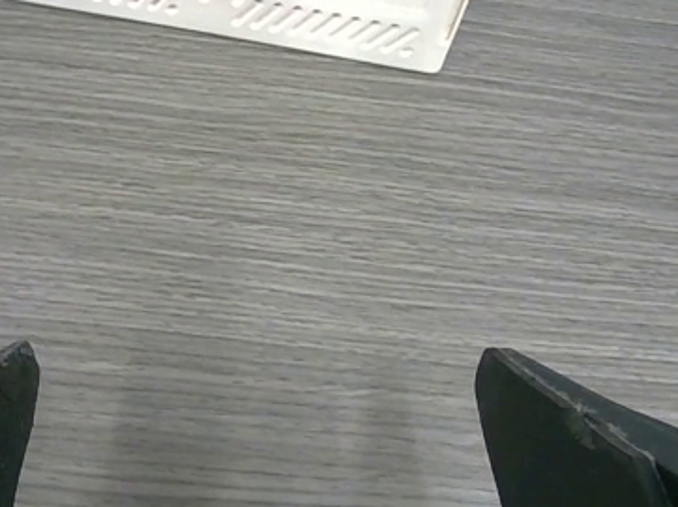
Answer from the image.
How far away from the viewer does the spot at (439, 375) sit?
21.1 cm

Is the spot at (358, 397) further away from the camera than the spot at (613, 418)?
yes

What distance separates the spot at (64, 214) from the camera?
21.8 cm

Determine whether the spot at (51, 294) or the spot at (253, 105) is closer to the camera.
the spot at (51, 294)

